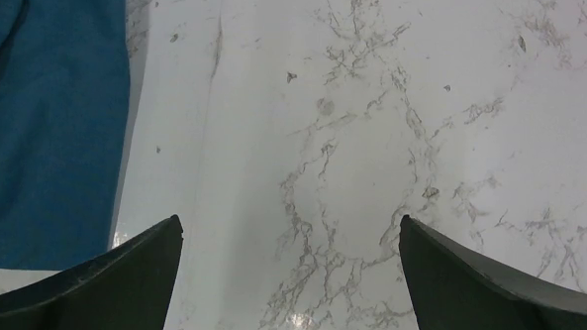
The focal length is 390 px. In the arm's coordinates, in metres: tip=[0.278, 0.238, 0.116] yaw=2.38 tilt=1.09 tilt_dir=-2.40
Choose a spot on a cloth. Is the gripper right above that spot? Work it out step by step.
Cloth: pixel (52, 49)
Spot straight below the gripper: (270, 241)
Offset right in the image ~ -0.137 m
Offset up in the image ~ 0.117 m
Image right, in the arm's axes = (cos(yaw), sin(yaw)) = (cos(2.38), sin(2.38)) = (-0.724, 0.690)
Image up, in the arm's axes = (-sin(yaw), cos(yaw)) = (-0.690, -0.724)
Move = offset right * image right + offset up * image up = -0.137 * (-0.724, 0.690) + 0.117 * (-0.690, -0.724) = (0.018, -0.179) m
Target = tip + move = (0.278, 0.238) + (0.018, -0.179) = (0.296, 0.059) m
Length of the move = sqrt(0.018**2 + (-0.179)**2) = 0.180 m
Lined up (within 0.02 m)? 0.180 >= 0.02, so no
